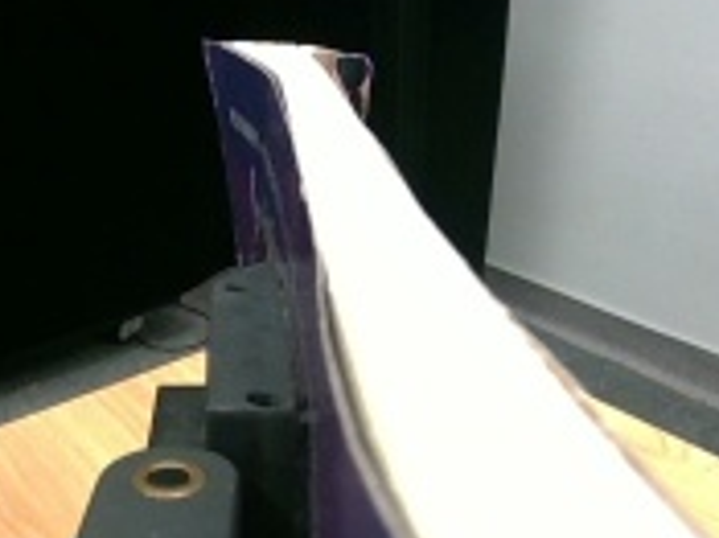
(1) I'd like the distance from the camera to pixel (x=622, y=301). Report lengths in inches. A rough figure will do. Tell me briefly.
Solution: The distance from the camera to pixel (x=622, y=301) is 72 inches.
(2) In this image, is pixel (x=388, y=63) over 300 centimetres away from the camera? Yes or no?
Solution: No
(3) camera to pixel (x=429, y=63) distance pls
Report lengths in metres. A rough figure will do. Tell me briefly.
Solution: The range from the camera to pixel (x=429, y=63) is 1.66 metres.
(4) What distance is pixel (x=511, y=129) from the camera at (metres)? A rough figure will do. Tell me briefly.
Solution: In camera coordinates, pixel (x=511, y=129) has a depth of 1.92 metres.
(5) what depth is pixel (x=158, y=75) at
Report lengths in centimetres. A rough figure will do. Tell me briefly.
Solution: Pixel (x=158, y=75) sits 158 centimetres from the camera.
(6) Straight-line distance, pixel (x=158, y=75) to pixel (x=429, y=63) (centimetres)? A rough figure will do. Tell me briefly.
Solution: distance from pixel (x=158, y=75) to pixel (x=429, y=63) is roughly 49 centimetres
